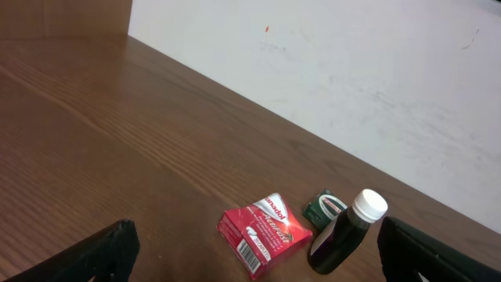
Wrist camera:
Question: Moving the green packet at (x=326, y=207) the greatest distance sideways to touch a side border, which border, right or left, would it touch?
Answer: left

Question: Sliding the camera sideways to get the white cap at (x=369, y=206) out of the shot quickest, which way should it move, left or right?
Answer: left

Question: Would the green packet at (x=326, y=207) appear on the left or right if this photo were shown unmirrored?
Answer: right

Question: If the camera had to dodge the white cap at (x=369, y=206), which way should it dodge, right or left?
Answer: left

